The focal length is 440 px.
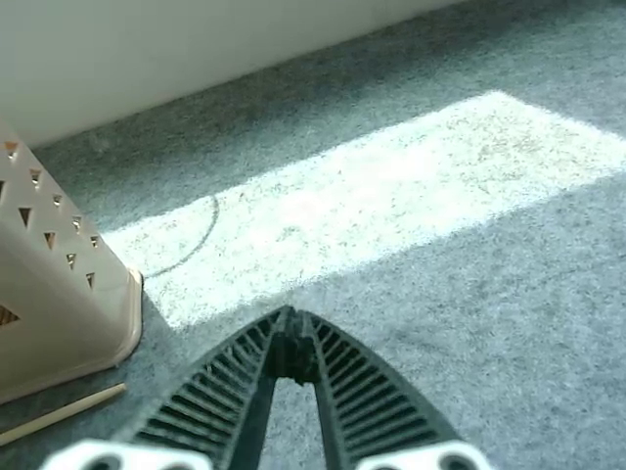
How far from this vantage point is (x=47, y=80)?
0.376 metres

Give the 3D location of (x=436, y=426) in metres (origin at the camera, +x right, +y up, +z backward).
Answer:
(0.021, -0.036, -0.083)

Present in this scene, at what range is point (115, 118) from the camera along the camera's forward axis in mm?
417

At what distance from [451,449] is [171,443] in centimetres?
4.9

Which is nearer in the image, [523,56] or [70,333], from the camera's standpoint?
[70,333]

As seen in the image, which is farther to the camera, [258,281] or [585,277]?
[258,281]

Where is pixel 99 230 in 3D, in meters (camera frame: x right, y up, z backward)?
(-0.161, 0.004, -0.318)

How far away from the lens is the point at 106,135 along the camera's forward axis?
0.402 m

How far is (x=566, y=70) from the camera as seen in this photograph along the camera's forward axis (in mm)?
344

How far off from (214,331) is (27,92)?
0.956 feet

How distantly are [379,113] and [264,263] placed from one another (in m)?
0.162

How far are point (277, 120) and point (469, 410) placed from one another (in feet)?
0.870

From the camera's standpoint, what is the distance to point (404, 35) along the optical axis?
1.390ft

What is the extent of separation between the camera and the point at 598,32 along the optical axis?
371mm

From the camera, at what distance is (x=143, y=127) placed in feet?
1.309

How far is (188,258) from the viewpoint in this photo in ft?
0.933

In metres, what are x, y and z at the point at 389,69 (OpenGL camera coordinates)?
(0.058, 0.147, -0.391)

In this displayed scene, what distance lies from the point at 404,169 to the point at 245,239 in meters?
0.118

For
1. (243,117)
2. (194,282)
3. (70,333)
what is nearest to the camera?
(70,333)

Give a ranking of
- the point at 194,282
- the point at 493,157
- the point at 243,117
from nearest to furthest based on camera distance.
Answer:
the point at 194,282
the point at 493,157
the point at 243,117

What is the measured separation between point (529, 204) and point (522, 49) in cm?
18.1

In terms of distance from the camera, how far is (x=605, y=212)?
251 millimetres

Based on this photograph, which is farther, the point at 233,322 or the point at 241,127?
the point at 241,127
